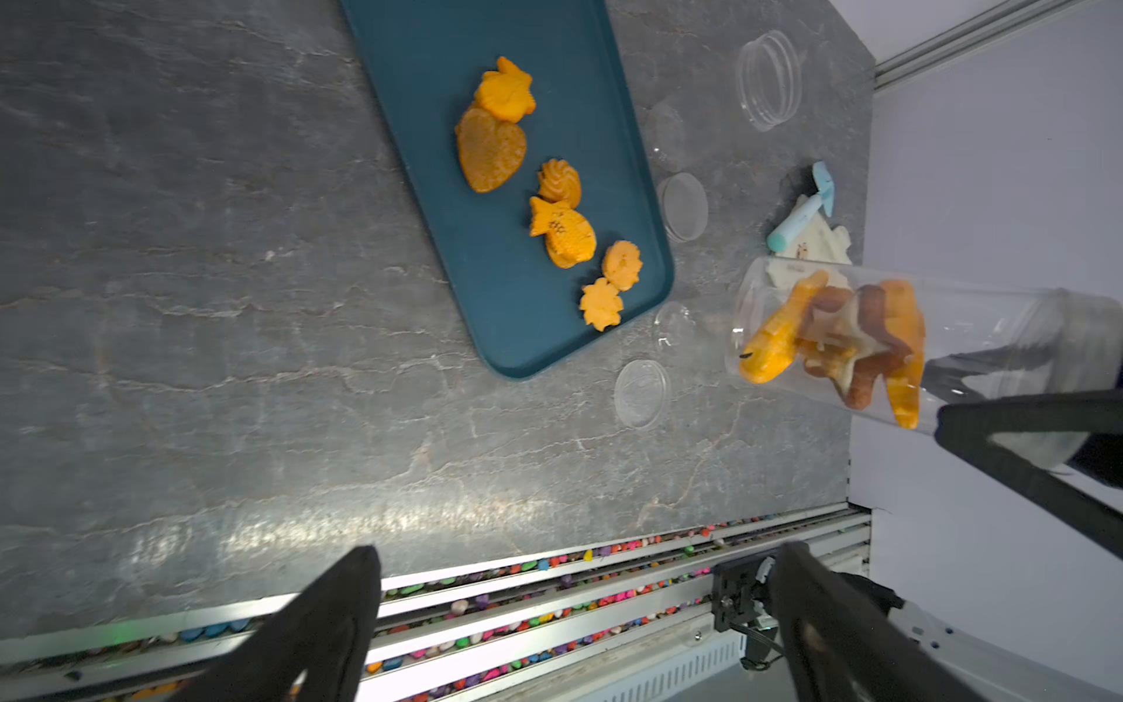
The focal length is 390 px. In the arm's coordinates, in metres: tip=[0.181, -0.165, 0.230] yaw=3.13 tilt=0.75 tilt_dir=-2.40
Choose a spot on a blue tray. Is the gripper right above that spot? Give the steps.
Blue tray: at (430, 45)
Spot straight below the gripper: (393, 430)
Gap right in the image ≈ 0.022 m
Gap up in the image ≈ 0.252 m
Image right, in the arm's axes = (cos(yaw), sin(yaw)) = (cos(3.13), sin(3.13)) = (-1.000, 0.012)
Image up, in the arm's axes = (-sin(yaw), cos(yaw)) = (-0.012, -1.000)
Move = gap right × image right + gap up × image up = 0.022 × (-1.000, 0.012) + 0.252 × (-0.012, -1.000) = (-0.025, -0.252) m
Target = tip + move = (0.181, -0.165) + (-0.025, -0.252) = (0.156, -0.417) m
Distance to move = √((-0.025)² + (-0.252)²) = 0.253 m
Lined up (within 0.02 m)? 0.253 ≥ 0.02, so no
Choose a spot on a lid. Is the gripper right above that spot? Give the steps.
Lid: at (641, 384)
Spot straight below the gripper: (393, 430)
Gap right in the image ≈ 0.225 m
Gap up in the image ≈ 0.020 m
Image right, in the arm's axes = (cos(yaw), sin(yaw)) = (cos(3.13), sin(3.13)) = (-1.000, 0.012)
Image up, in the arm's axes = (-sin(yaw), cos(yaw)) = (-0.012, -1.000)
Move = gap right × image right + gap up × image up = 0.225 × (-1.000, 0.012) + 0.020 × (-0.012, -1.000) = (-0.225, -0.017) m
Target = tip + move = (0.181, -0.165) + (-0.225, -0.017) = (-0.044, -0.182) m
Distance to move = √((-0.225)² + (-0.017)²) = 0.226 m
Lined up (within 0.02 m)? 0.226 ≥ 0.02, so no
